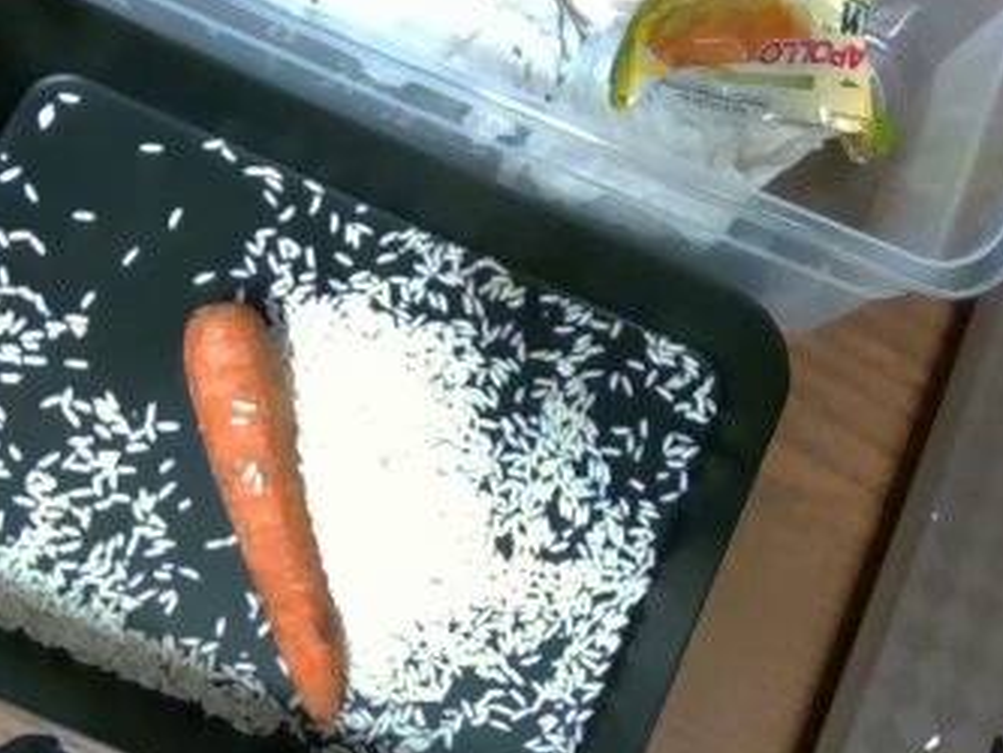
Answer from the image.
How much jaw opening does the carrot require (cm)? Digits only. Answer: 2.2
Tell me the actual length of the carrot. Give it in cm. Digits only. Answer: 12.8
